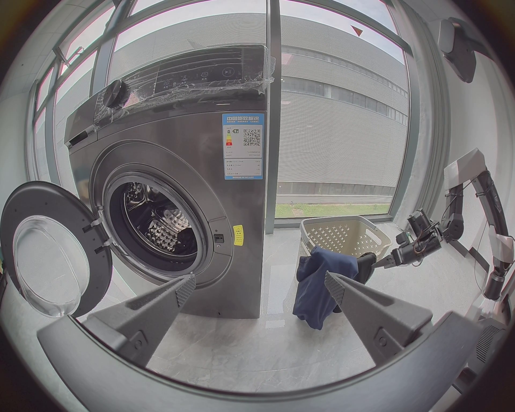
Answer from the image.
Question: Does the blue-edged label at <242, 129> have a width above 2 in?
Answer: Yes.

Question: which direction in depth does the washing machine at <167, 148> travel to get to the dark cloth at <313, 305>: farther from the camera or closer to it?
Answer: farther

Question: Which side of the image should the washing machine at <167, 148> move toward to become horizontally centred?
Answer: right

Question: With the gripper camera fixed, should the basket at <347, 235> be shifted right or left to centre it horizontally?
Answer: left

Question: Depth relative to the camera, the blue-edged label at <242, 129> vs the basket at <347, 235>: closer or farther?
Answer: closer

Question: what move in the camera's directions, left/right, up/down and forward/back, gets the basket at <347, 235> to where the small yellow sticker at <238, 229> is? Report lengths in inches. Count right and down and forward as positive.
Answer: -20.6, -4.3, -15.0

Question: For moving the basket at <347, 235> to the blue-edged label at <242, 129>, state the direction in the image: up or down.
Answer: up

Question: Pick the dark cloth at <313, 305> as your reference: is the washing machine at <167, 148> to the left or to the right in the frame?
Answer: left

